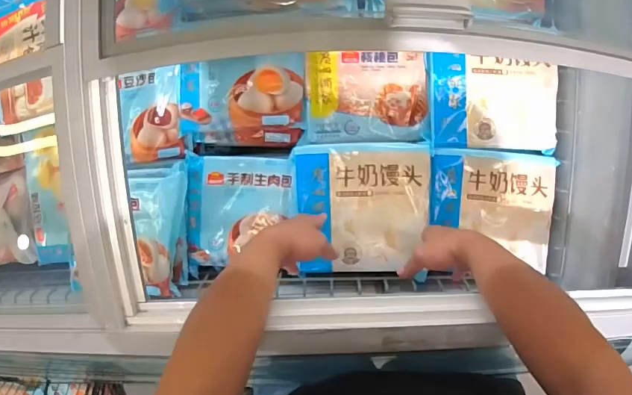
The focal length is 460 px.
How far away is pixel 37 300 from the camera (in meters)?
0.750

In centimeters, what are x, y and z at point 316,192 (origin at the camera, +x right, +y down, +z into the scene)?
(0.1, -0.8, 74.2)

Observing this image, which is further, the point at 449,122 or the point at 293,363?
the point at 449,122

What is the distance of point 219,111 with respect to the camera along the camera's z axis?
0.758 meters

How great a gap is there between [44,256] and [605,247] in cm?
105.0

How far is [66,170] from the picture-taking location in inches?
17.90

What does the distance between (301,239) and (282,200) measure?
0.238 m

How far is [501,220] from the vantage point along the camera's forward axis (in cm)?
71.5

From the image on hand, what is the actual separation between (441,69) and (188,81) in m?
0.411

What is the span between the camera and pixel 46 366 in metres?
0.760

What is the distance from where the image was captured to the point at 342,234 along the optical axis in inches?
29.09

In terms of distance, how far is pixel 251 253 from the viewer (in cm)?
49.9

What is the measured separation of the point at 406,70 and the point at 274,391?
538mm

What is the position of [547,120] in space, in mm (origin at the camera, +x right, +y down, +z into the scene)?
(375, -142, 686)

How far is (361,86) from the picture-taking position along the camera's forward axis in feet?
2.450

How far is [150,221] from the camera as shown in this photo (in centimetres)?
71.4

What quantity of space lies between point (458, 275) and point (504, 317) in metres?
0.229

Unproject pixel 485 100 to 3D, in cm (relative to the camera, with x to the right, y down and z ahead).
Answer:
(26.7, -16.5, 69.6)

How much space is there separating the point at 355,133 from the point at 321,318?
1.169 ft
